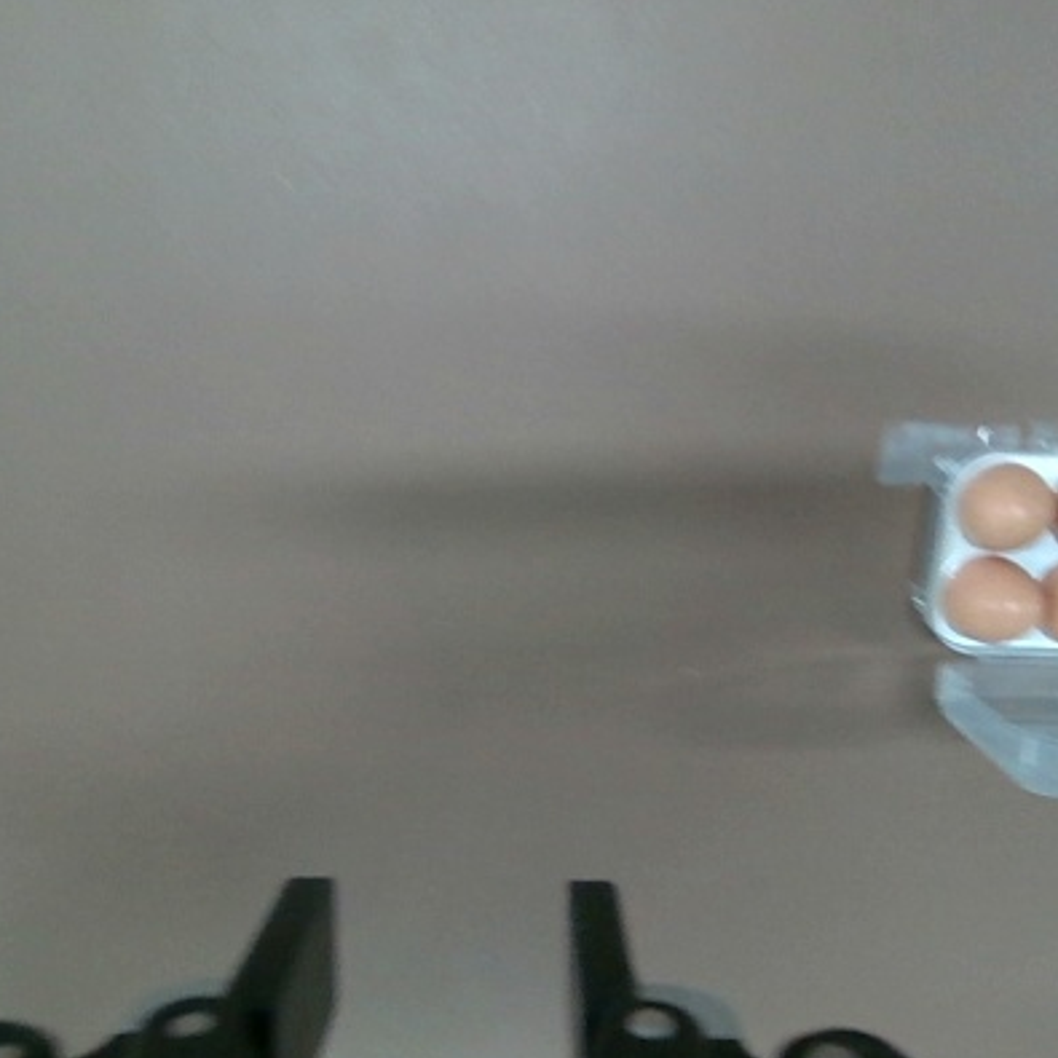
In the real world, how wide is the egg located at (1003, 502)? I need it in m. Approx. 0.04 m
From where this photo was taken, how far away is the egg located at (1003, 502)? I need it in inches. Approx. 19 in
